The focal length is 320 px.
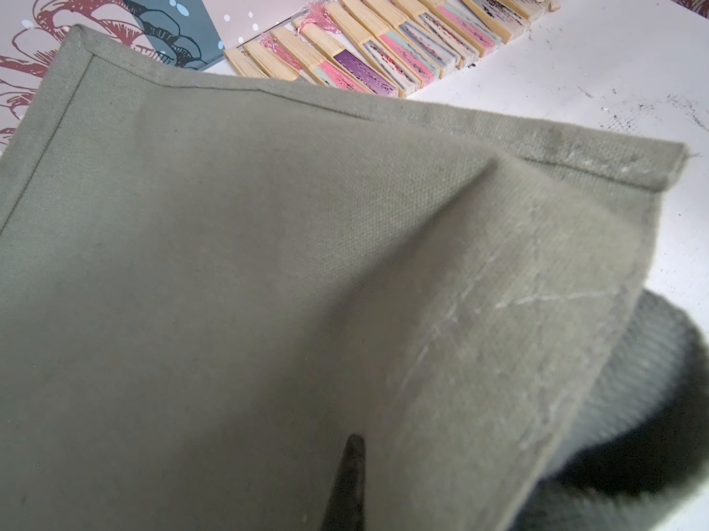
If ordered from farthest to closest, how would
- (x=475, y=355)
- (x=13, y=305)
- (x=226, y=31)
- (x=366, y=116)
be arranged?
1. (x=226, y=31)
2. (x=13, y=305)
3. (x=366, y=116)
4. (x=475, y=355)

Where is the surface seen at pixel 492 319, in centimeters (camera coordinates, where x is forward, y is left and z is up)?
(6.2, -2.7, -1.0)

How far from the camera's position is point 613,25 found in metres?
0.43

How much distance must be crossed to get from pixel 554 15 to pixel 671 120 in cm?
21.1

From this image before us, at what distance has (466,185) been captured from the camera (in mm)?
90

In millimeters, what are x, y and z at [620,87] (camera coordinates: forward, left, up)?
(385, -329, 206)

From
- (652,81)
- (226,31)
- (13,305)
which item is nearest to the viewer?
(13,305)

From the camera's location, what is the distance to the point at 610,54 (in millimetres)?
407

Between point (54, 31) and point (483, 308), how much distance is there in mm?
549

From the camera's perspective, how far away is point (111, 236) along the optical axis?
16.2cm

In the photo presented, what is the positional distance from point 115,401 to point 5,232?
10.9 cm

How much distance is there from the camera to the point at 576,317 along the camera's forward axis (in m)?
0.06

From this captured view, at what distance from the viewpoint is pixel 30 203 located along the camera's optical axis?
17.1 centimetres

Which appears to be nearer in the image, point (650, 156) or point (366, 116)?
point (650, 156)

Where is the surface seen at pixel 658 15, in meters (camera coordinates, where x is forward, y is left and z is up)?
(0.426, -0.418, 0.322)

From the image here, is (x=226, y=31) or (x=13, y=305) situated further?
(x=226, y=31)

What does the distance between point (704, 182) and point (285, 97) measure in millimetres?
441

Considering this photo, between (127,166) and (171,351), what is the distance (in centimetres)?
9.9

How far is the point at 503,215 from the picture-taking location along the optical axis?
7.4 centimetres

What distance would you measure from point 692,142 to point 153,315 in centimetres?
53.0

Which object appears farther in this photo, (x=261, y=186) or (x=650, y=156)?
(x=261, y=186)

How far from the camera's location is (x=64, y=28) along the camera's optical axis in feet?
1.26

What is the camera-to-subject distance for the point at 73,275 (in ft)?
0.53
